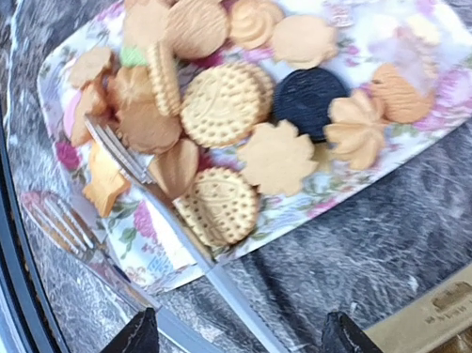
(1) Please say if the floral tray at (460, 81) is on the left or right of the tool.
Solution: Right.
(2) side-to-side offset of the cookies at (221, 104) from fingertips
(Unit: centimetres)
Solution: 1.1 cm left.
(3) Moving forward 20 cm along where it's aimed, does the hand stay short of the floral tray at (460, 81)? (Y/N)
Solution: N.
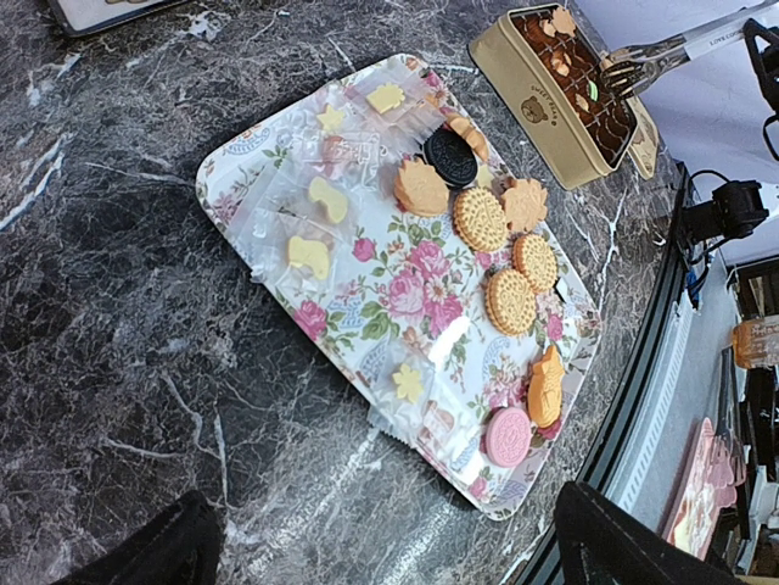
(4) Please say if the floral tray at (402, 287) is on the left or right of the tool.
Solution: Right.
(5) Moving forward 25 cm along where it's aimed, does the hand stay short of the floral tray at (402, 287)? (Y/N)
Solution: N.
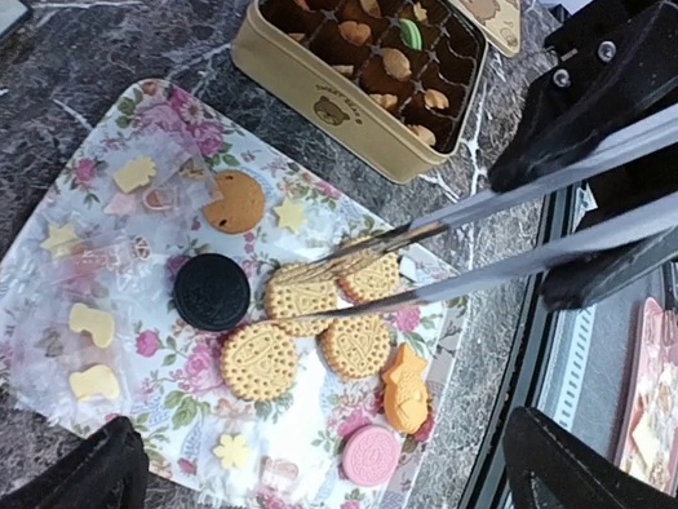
(6) Please say if the cookies at (258, 359) is on the left or right of the tool.
Solution: Left.
(7) Moving forward 10 cm along where it's aimed, does the hand stay short of the cookies at (258, 359)? (Y/N)
Solution: Y.
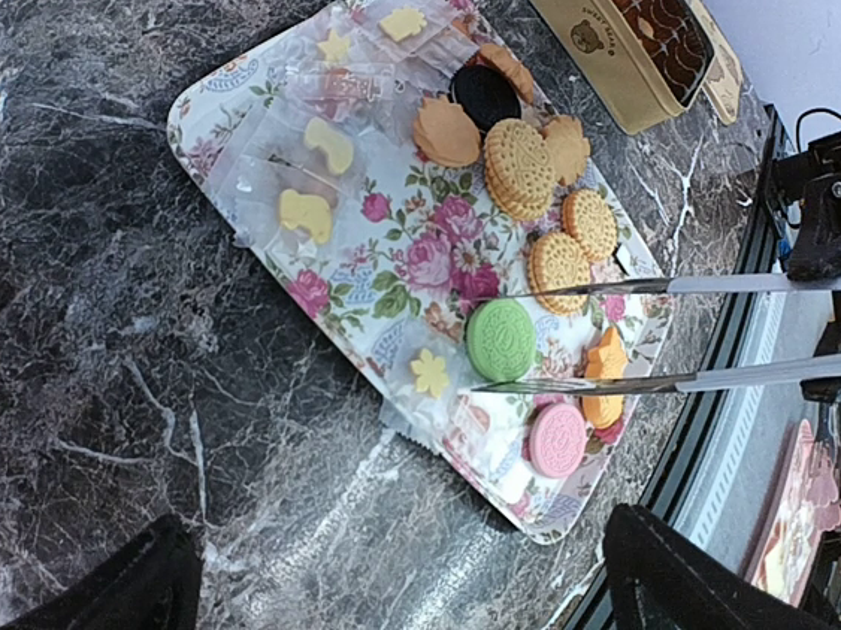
(8) Please say if the cookies at (520, 160) is on the left or right of the tool.
Solution: Right.
(9) Moving forward 80 cm along where it's aimed, does the hand stay short of the tin at (584, 39)? (Y/N)
Solution: N.
